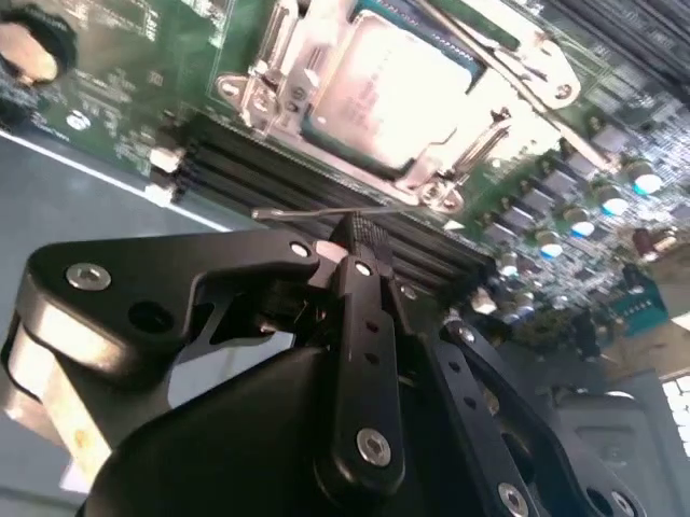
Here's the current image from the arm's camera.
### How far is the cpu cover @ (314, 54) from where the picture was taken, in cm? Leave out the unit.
12.8

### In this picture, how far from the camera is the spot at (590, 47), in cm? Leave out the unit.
12.1

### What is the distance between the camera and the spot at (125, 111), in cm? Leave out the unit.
16.3

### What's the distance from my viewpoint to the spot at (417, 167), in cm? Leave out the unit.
15.4

